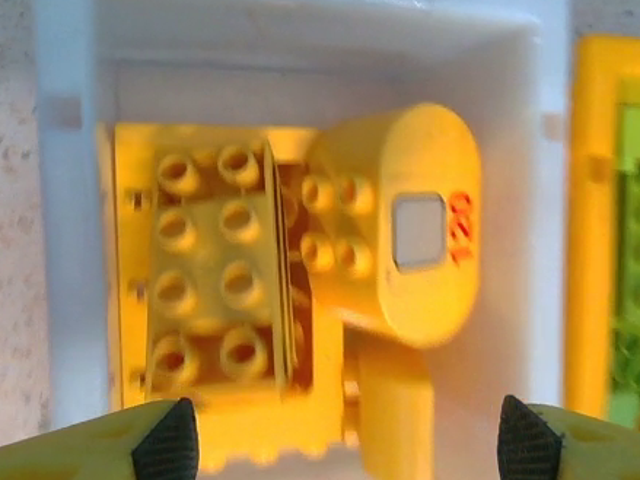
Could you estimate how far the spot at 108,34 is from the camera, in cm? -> I'd estimate 13.1 cm.
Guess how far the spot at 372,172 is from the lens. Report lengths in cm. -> Somewhere near 14.0 cm.
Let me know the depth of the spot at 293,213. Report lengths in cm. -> Maybe 16.4 cm.
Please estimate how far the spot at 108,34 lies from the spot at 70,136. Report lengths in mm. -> About 36 mm, straight-line.
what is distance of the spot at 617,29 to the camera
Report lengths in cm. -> 23.6 cm or so.
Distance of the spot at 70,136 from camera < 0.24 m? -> yep
